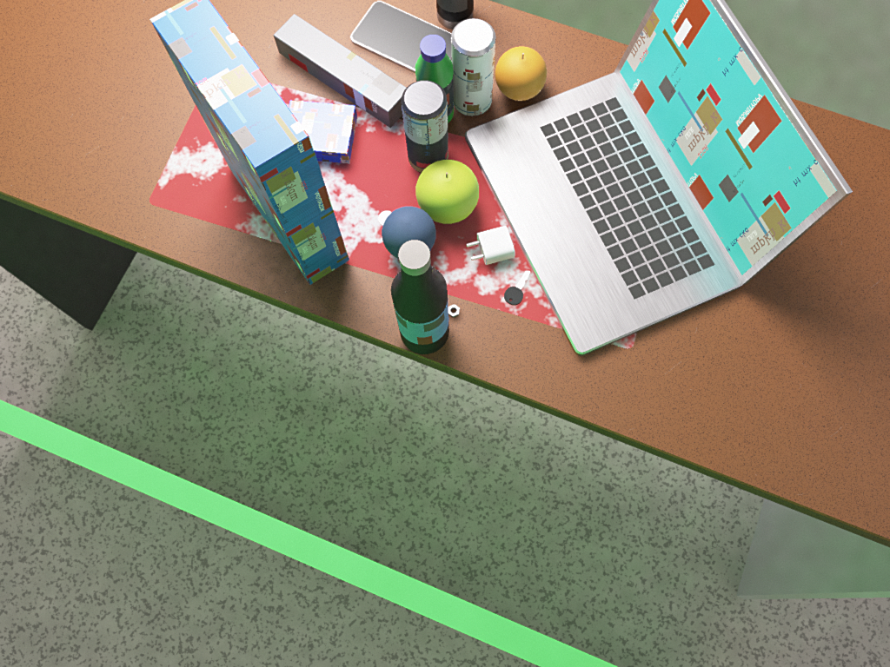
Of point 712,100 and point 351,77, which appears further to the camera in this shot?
point 351,77

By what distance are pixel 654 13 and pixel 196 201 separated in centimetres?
61.6

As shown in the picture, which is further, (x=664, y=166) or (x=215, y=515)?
(x=664, y=166)

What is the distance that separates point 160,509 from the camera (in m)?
1.789

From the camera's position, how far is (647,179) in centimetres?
104.4

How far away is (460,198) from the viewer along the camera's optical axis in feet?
3.232

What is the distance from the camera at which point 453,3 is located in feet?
3.571

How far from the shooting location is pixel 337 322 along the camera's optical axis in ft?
3.299

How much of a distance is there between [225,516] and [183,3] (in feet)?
1.683

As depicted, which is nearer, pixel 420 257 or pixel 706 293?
pixel 420 257

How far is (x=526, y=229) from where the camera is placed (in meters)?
1.026

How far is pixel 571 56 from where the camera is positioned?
44.07 inches

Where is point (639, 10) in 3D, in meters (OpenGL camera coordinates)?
(0.337, 0.560, -1.422)

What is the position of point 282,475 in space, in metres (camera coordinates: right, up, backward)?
(-0.359, -0.313, -1.807)

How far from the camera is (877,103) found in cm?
140.1

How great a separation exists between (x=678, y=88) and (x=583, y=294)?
274 millimetres

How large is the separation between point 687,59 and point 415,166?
35.0 cm

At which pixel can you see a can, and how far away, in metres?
[425,123], 0.951 metres
